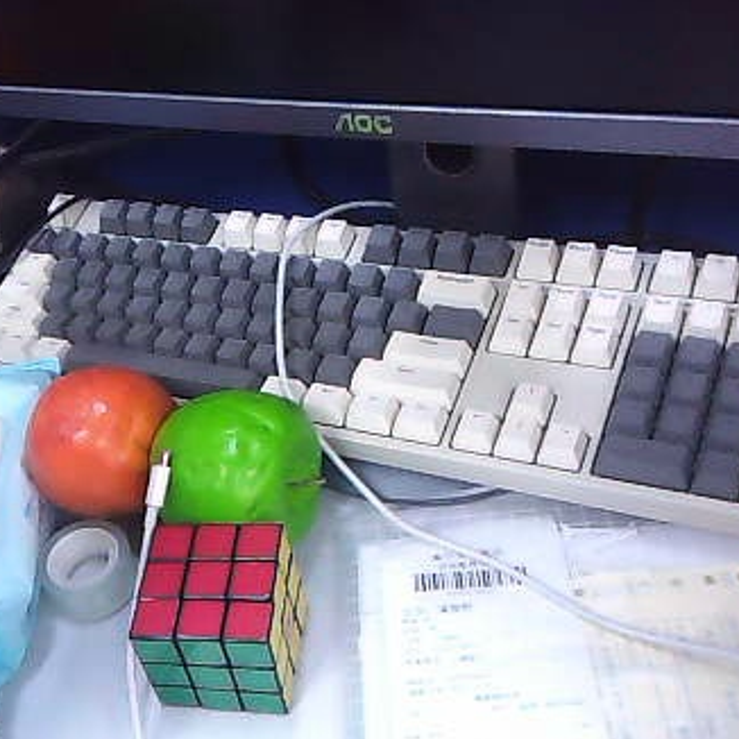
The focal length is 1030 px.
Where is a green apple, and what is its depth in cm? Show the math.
Location: (239, 461)
Edge pixels: (154, 443), (320, 478)
Span in the image = √((320 − 154)² + (478 − 443)²) = 170 px
Physical span ≈ 7.8 cm
Distance = focal length × physical span ÷ span in the image = 1030 × 7.8 ÷ 170 = 47.3 cm
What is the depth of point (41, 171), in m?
0.67
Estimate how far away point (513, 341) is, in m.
0.49
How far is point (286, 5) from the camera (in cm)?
38.3
